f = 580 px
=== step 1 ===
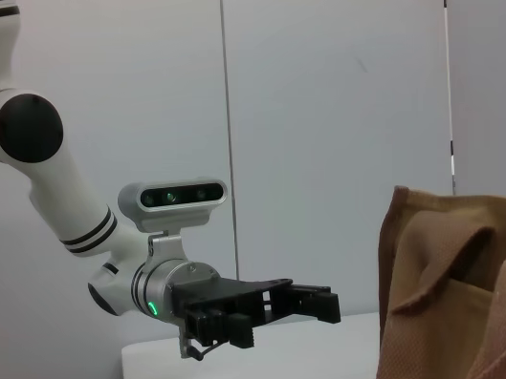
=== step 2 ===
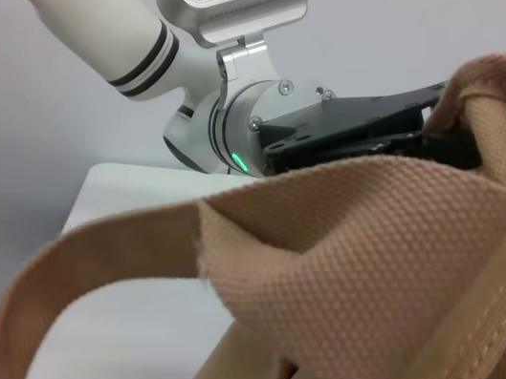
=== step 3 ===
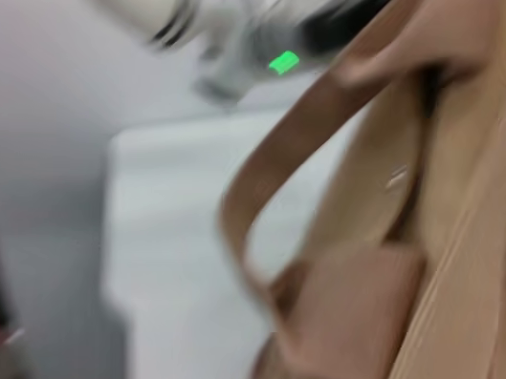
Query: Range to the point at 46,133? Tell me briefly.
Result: 69 centimeters, roughly.
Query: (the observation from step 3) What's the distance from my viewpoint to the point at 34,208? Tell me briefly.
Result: The point at 34,208 sits about 73 centimeters away.
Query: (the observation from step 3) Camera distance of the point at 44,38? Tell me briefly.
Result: Its depth is about 63 centimeters.
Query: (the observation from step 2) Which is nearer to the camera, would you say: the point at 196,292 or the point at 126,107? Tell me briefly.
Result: Looks like the point at 196,292.
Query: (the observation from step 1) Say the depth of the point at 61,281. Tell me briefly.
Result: Looks like 83 centimeters.
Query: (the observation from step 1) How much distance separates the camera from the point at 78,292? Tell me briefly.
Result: It's 84 centimeters away.
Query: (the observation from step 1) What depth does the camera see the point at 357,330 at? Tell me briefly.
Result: The depth is 89 centimeters.
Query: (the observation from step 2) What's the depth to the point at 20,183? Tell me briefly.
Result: Depth: 79 centimeters.
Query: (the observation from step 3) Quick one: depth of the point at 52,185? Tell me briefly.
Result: I'd say 72 centimeters.
